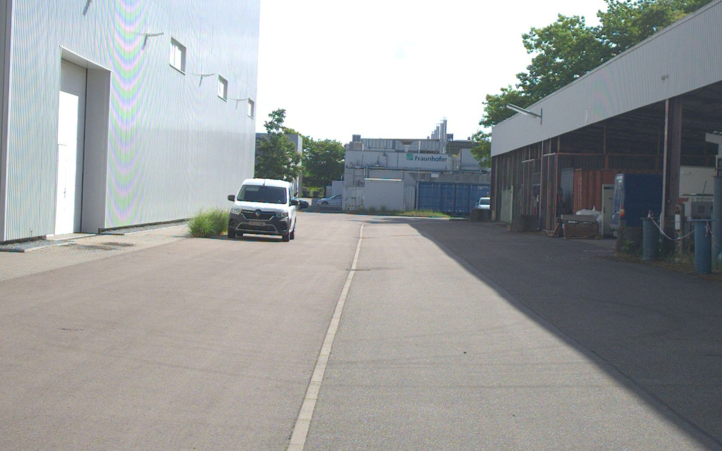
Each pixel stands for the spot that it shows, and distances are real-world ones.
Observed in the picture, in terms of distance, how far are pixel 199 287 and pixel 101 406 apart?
11.5m

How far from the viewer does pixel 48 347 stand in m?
12.8

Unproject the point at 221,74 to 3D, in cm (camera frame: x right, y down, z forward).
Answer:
(-576, -618, 6067)

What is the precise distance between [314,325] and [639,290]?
8.60 m

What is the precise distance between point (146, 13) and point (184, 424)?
1361 inches

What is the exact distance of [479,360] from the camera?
43.9ft

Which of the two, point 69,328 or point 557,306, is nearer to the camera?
point 69,328

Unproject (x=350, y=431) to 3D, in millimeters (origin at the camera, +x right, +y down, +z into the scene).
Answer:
(-71, 1331, 9587)

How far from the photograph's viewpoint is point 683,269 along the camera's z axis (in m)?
31.0

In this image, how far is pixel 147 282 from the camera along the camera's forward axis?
846 inches

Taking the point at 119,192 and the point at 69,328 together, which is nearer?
the point at 69,328

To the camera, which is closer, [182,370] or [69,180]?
[182,370]

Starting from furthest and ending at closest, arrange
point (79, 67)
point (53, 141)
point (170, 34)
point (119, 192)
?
1. point (170, 34)
2. point (119, 192)
3. point (79, 67)
4. point (53, 141)

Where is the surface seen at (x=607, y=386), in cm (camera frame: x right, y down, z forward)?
(192, 124, 1150)

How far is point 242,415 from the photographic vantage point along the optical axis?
10.0 meters

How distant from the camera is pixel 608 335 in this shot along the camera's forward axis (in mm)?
16024

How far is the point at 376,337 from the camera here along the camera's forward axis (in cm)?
1571

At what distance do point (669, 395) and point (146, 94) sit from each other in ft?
112

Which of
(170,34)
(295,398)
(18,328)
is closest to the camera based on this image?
(295,398)

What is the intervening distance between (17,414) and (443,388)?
11.8ft

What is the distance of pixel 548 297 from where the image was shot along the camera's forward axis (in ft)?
72.2

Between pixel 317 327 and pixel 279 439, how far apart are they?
7.29 metres

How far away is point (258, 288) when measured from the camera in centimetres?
2207
